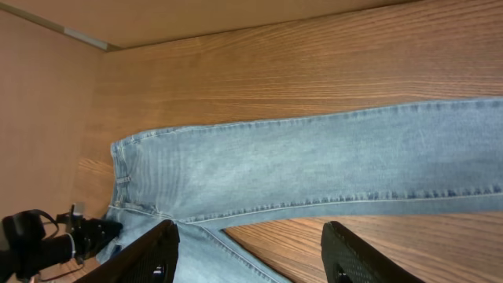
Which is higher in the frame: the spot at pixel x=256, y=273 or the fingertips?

the fingertips

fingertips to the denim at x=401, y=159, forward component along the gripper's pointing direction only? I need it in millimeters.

261mm

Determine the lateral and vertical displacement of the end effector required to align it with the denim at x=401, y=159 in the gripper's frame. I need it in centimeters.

right 22.4cm / down 11.2cm

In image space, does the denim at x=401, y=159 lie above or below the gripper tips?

above

